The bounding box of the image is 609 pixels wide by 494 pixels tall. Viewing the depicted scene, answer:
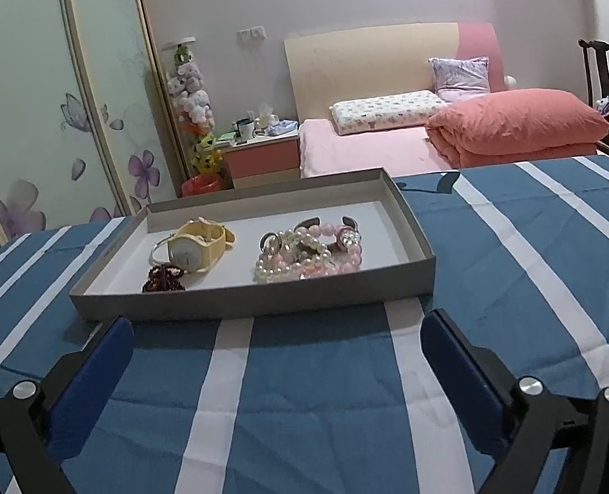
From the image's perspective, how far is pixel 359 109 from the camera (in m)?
1.774

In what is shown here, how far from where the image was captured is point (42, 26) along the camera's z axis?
35.00 inches

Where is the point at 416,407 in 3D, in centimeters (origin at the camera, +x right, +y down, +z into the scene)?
(6.5, 9.3, 17.6)

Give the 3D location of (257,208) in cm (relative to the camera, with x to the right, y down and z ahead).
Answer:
(-5.7, -4.7, 42.2)

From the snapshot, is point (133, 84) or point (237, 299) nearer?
point (237, 299)

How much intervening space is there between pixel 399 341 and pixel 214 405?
12.7cm

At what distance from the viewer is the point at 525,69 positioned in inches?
73.19

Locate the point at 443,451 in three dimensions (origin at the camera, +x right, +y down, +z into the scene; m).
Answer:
(0.074, 0.108, 0.149)

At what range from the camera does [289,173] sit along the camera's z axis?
6.470 feet

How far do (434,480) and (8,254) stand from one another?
0.694m

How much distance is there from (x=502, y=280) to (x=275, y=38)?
82.72 inches

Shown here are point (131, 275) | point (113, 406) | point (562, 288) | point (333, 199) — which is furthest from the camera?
point (333, 199)

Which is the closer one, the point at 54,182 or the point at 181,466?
the point at 181,466

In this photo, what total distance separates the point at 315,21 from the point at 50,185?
5.717 feet

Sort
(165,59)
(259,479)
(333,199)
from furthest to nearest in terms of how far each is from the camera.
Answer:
(165,59), (333,199), (259,479)

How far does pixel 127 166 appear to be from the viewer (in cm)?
157.7

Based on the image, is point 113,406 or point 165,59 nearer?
point 113,406

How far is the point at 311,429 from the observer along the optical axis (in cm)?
17.7

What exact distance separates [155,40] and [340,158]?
1537 mm

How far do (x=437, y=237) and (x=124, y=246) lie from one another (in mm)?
346

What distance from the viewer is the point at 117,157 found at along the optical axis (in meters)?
1.473

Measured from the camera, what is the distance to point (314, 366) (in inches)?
8.55

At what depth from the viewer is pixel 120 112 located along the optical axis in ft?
4.947
